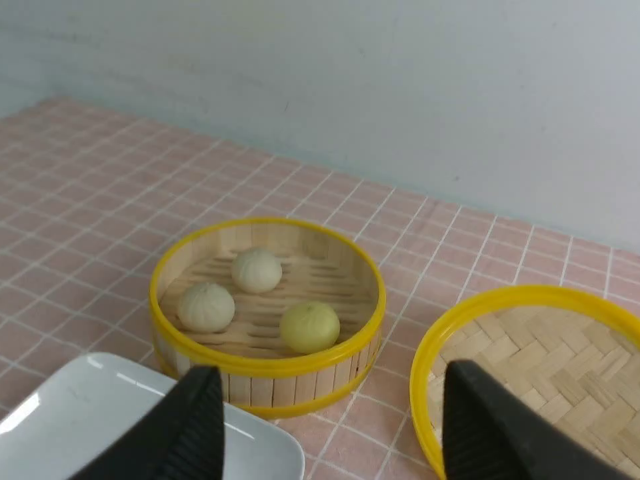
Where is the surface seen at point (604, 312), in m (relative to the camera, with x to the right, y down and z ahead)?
(0.256, 0.065, 0.551)

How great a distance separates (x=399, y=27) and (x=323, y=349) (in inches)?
17.21

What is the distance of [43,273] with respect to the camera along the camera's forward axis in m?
0.670

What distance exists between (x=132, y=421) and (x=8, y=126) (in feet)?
2.228

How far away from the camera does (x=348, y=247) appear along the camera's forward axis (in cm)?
64.1

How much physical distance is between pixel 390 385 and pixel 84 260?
38.0 cm

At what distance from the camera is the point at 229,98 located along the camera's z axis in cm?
93.9

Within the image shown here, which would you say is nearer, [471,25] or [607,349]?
[607,349]

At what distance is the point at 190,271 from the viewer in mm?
639

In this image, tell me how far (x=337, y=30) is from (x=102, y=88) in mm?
468

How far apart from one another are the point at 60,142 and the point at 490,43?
0.647m

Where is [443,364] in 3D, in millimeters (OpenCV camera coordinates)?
(115, 116, 565)

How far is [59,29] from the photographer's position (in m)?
1.022

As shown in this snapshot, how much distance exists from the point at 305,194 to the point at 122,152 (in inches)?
11.89

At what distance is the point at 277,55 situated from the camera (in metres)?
0.861

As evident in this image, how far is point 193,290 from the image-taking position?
0.567m

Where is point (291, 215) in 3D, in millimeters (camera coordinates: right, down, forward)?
(-38, -33, 797)

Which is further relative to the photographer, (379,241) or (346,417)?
(379,241)

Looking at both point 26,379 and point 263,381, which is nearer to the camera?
point 263,381

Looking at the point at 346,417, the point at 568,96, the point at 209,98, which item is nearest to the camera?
the point at 346,417

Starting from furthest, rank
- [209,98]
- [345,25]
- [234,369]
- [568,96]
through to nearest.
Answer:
[209,98] → [345,25] → [568,96] → [234,369]

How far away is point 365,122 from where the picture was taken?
0.853 metres

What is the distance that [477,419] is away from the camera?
9.7 centimetres
